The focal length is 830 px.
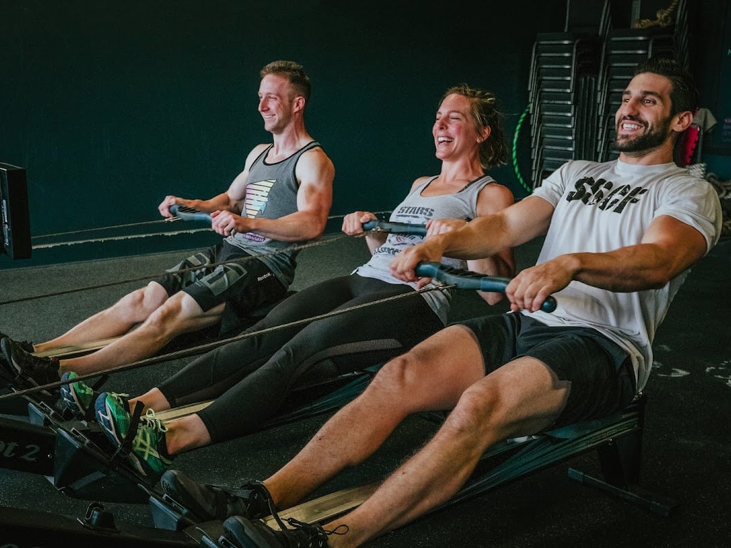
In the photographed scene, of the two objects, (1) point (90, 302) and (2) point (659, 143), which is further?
(1) point (90, 302)

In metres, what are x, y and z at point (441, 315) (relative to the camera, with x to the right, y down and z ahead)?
(0.23, 0.12, 2.46)

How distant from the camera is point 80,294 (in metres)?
4.42

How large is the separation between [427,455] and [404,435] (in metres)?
0.97

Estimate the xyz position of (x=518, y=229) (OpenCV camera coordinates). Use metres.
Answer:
(0.44, -0.13, 2.35)

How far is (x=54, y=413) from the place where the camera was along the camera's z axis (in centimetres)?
207

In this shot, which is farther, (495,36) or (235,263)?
(495,36)

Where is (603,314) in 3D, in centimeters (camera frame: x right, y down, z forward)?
(61, 10, 210)

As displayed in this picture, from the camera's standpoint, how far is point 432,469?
171 centimetres

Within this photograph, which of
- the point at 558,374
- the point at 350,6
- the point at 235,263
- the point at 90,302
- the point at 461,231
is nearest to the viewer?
the point at 558,374

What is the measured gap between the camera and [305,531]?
1.56m

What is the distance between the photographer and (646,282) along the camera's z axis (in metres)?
1.92

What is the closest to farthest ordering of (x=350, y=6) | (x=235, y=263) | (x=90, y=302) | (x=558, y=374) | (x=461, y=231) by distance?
(x=558, y=374)
(x=461, y=231)
(x=235, y=263)
(x=90, y=302)
(x=350, y=6)

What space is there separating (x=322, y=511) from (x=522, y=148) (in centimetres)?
562

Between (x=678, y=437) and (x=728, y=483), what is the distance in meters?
0.33

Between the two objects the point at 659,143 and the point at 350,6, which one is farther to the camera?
the point at 350,6

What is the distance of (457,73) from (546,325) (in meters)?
4.63

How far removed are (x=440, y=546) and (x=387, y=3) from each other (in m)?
4.75

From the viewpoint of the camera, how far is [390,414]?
1943 millimetres

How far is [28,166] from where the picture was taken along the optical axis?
4.98 m

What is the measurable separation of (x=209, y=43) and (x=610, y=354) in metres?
4.10

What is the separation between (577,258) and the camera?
6.03 ft

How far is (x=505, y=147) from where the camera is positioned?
112 inches
